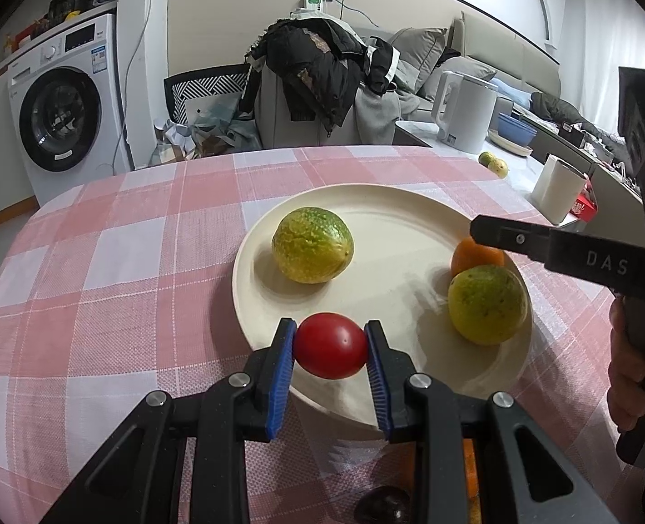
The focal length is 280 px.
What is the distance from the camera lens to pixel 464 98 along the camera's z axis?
23.23 inches

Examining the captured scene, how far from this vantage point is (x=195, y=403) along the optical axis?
0.231 ft

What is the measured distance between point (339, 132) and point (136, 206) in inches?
37.08

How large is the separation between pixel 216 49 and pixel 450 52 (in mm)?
1423

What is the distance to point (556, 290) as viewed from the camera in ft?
0.663

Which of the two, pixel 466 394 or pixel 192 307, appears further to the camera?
pixel 192 307

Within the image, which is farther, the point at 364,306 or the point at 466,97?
the point at 466,97

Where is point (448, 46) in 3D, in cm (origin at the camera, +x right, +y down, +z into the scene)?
(102.4, -177.8, 161.6)

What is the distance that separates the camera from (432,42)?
41.49 inches

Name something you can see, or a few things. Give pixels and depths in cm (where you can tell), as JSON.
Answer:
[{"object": "red tomato", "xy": [331, 352], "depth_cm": 11.0}, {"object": "clothes-draped chair", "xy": [320, 79], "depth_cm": 80.2}, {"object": "cream plate", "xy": [383, 238], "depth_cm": 22.6}, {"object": "washing machine", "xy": [61, 120]}, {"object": "small dark fruit", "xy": [383, 504]}, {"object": "white kettle", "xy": [467, 111], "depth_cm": 60.6}]

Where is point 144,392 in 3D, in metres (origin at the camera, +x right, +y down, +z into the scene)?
(-0.106, 0.078, 0.128)

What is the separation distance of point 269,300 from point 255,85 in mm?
1376

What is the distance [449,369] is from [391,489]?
0.267ft

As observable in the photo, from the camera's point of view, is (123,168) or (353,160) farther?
(123,168)

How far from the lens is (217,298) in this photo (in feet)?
0.598

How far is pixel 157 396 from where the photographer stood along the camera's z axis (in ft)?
0.220

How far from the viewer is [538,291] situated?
0.656ft

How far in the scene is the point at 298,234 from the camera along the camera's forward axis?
162 millimetres
